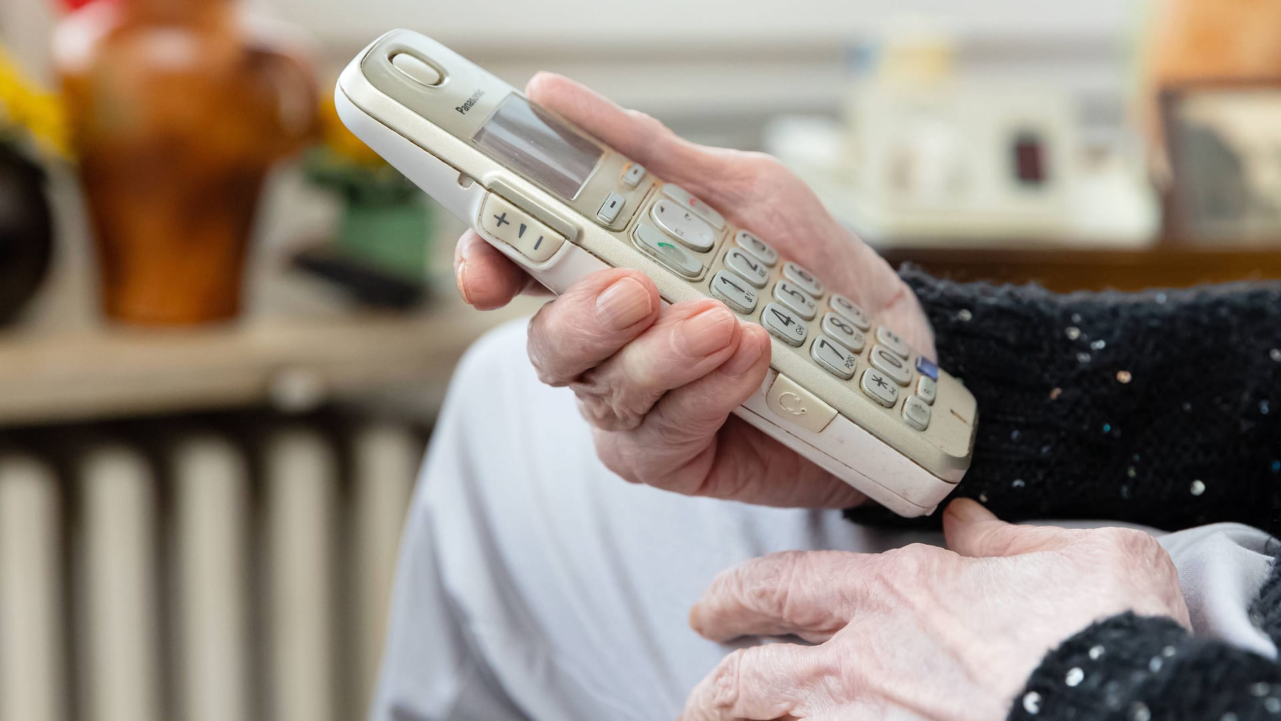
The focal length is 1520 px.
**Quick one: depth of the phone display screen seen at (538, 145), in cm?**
around 35.4 centimeters

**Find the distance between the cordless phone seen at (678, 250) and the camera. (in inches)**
around 13.9 inches

